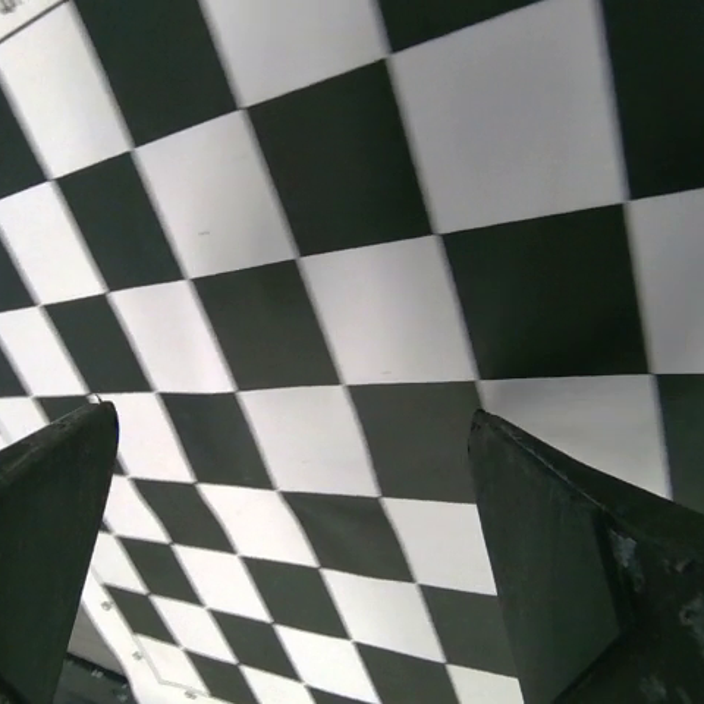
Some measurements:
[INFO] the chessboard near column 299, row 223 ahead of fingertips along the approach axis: 4 cm
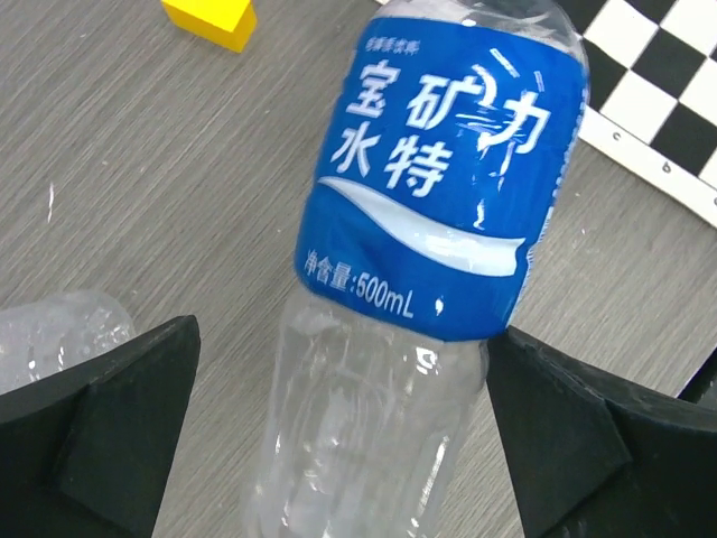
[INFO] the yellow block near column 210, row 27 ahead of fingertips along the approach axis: 22 cm
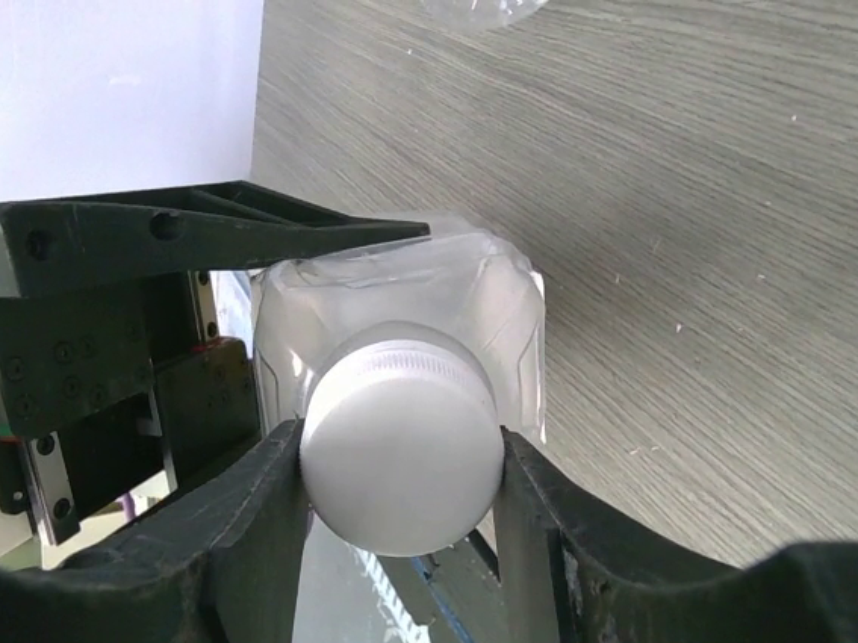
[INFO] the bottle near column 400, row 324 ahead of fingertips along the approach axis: 3 cm
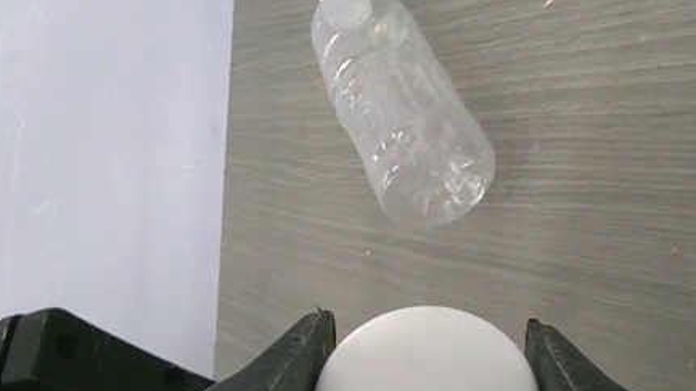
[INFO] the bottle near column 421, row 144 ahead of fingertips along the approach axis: 17 cm
